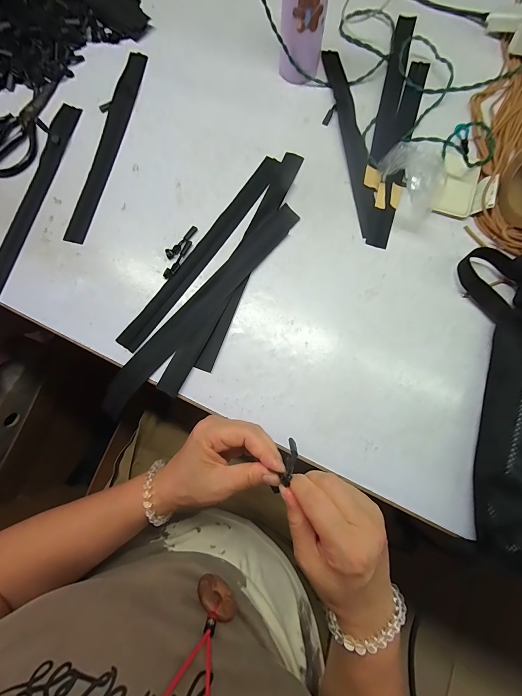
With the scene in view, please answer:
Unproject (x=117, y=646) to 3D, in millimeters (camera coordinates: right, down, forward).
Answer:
(-89, 184, 181)

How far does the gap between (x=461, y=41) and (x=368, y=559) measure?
0.765m

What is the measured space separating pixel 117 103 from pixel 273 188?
0.952ft

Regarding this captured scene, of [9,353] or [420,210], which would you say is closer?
[420,210]

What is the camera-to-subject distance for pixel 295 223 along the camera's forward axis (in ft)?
1.393

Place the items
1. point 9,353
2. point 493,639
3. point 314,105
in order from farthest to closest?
point 493,639 → point 9,353 → point 314,105

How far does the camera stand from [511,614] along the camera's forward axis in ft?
3.181

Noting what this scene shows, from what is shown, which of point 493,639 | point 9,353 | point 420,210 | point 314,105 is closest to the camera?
point 420,210

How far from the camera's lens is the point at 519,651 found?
951mm

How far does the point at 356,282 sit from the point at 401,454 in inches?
9.13

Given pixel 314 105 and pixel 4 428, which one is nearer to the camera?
pixel 314 105

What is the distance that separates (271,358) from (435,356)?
0.705ft

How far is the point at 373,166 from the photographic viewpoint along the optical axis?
441 mm

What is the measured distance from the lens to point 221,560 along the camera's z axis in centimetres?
31.9

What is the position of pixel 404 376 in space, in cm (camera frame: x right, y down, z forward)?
(18.6, 3.7, 38.1)

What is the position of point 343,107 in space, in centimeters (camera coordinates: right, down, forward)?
(13.0, -38.1, 46.4)

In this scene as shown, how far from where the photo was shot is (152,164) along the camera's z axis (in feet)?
1.469

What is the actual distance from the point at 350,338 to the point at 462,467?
0.668 ft

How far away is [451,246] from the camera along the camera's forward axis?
0.417 meters

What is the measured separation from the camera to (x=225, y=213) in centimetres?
43.0

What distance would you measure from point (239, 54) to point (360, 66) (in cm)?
20.5

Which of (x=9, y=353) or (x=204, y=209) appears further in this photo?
(x=9, y=353)

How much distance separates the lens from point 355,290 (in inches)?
16.09
